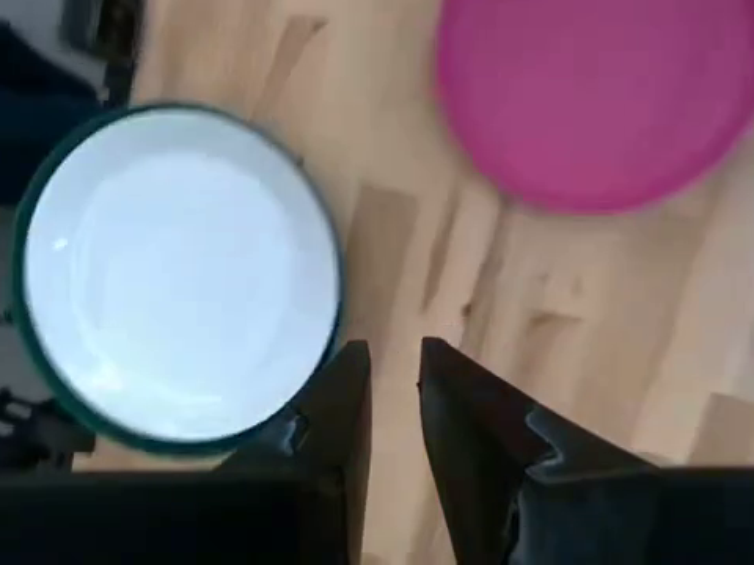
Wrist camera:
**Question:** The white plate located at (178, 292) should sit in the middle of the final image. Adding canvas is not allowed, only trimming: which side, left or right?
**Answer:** Right

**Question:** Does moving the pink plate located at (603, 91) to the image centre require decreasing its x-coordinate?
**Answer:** Yes

